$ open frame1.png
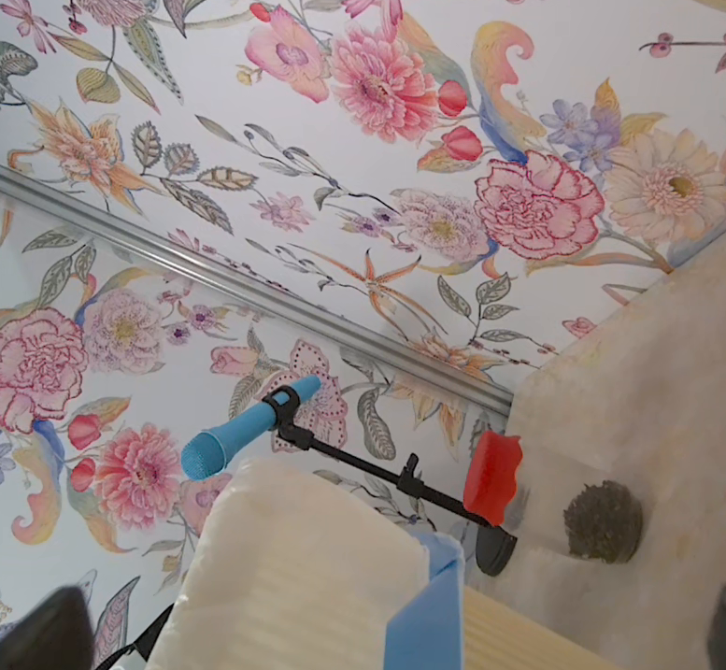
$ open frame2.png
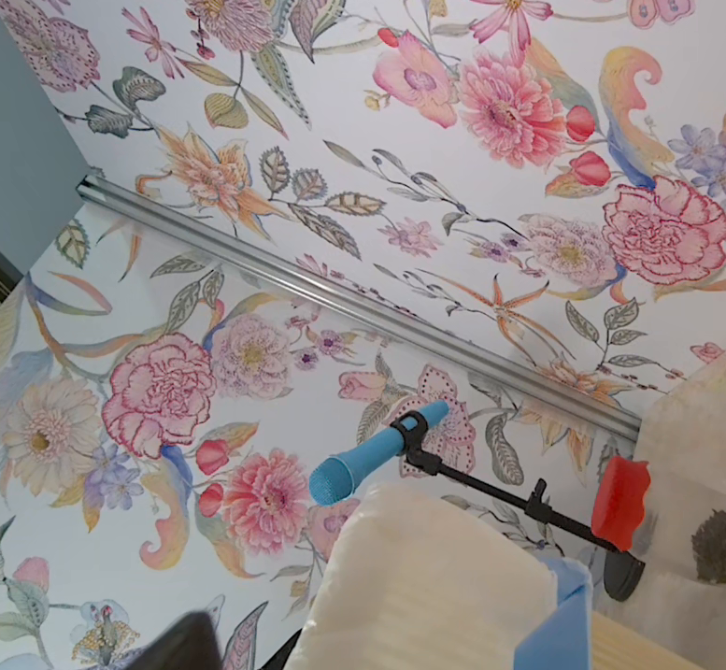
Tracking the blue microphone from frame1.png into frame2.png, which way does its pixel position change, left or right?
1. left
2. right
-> 2. right
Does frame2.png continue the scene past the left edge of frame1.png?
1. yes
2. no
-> 1. yes
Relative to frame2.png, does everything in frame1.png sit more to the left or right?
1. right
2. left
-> 2. left
